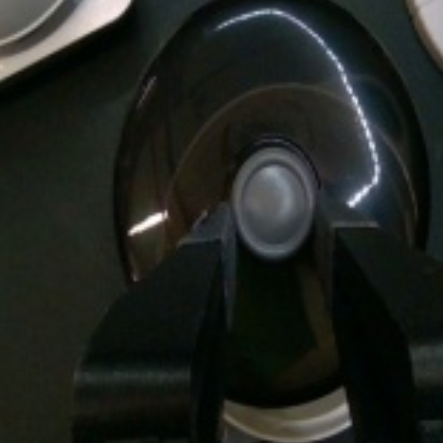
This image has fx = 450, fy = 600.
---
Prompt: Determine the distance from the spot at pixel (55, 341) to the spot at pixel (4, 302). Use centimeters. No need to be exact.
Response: 3 cm.

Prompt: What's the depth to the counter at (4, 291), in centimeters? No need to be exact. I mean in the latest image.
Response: 25 cm.

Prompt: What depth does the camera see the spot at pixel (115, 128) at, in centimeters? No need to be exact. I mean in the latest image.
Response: 25 cm.

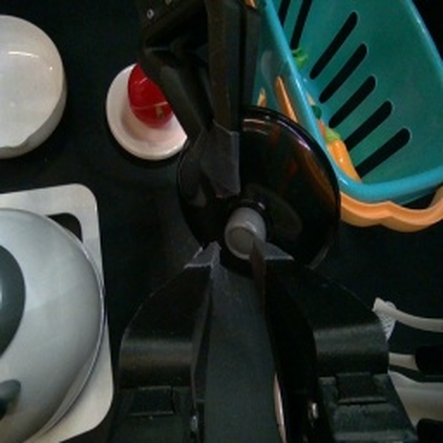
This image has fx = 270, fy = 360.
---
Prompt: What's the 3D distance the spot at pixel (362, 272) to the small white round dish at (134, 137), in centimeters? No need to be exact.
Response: 29 cm.

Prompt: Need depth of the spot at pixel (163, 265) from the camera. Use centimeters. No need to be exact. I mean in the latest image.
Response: 26 cm.

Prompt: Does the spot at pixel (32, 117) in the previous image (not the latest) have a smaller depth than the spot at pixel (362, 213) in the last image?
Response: No.

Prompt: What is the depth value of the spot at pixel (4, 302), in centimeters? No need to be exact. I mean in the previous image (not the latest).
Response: 25 cm.

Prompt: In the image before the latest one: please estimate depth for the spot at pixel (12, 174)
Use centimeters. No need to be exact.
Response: 25 cm.

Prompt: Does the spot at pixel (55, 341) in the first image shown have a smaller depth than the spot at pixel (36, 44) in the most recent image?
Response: Yes.

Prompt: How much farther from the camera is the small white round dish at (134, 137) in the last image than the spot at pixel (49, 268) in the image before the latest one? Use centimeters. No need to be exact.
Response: 4 cm.

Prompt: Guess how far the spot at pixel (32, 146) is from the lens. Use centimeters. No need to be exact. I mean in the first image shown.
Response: 25 cm.

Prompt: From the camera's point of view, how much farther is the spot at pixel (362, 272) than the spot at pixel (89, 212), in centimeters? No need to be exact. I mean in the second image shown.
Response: 8 cm.

